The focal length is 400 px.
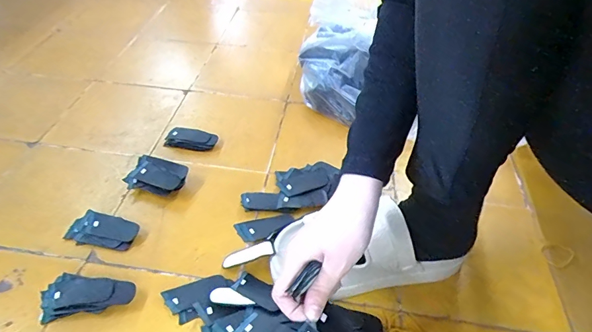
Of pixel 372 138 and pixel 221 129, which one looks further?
pixel 221 129

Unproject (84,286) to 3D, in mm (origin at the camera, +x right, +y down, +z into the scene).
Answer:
(-246, 141, 459)

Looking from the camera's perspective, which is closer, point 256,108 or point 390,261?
point 390,261

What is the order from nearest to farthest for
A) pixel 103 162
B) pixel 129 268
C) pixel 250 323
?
pixel 250 323 → pixel 129 268 → pixel 103 162

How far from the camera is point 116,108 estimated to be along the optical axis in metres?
0.738

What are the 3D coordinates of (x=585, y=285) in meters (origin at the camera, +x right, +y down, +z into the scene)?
(0.366, 0.151, 0.509)

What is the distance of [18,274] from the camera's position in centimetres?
48.7

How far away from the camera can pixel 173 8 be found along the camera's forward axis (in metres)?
1.086

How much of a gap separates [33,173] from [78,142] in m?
0.086

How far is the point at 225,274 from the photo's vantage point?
1.637 ft

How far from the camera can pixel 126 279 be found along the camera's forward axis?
1.576 ft

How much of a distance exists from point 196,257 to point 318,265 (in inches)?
8.98

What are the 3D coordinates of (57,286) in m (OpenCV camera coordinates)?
(-0.276, 0.140, 0.458)

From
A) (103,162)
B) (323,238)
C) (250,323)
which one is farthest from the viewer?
(103,162)

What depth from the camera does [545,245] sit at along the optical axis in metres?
0.555

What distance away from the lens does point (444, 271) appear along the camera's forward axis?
501mm

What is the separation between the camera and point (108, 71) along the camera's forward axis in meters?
0.813

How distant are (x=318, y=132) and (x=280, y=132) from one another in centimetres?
6.7

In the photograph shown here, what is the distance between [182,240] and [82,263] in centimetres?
12.4

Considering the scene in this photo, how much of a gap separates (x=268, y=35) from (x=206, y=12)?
38.3cm

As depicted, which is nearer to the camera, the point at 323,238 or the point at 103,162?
the point at 323,238

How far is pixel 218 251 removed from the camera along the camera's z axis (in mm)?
524

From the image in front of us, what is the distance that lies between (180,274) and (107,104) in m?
0.413
